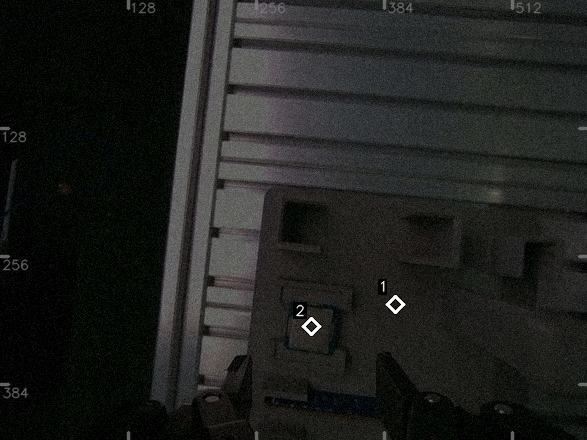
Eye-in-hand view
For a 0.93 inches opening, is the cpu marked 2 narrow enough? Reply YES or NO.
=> NO.
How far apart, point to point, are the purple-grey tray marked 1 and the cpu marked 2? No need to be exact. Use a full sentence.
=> From the purple-grey tray marked 1 to the cpu marked 2 it is 3 inches.
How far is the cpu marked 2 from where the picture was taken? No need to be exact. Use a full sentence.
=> The range from the camera to the cpu marked 2 is 11 inches.
